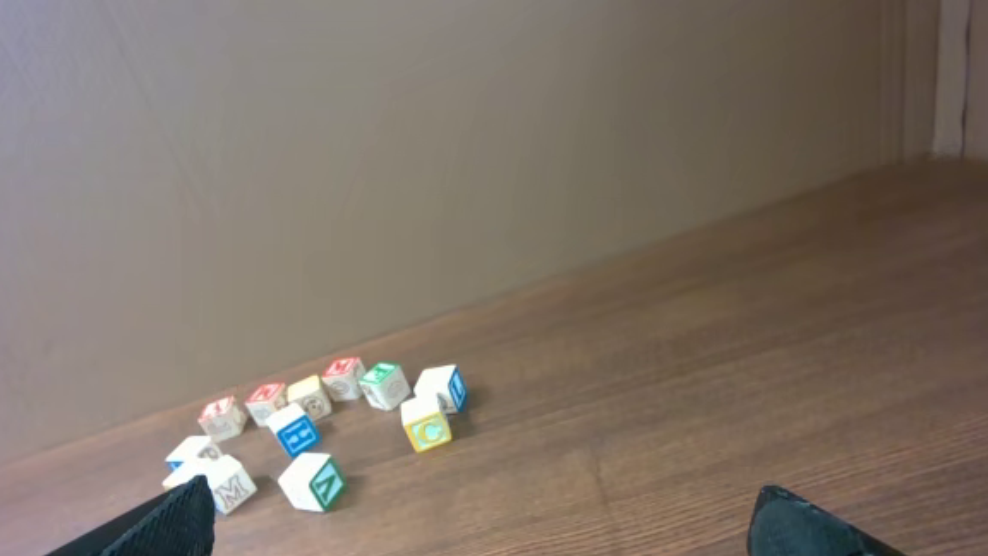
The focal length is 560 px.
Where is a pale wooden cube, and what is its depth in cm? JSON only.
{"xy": [265, 402], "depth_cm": 53.0}
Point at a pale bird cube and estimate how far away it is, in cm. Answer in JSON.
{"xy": [424, 419], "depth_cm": 42.2}
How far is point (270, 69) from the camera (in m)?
0.53
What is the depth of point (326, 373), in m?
0.53
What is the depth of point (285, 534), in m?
0.39
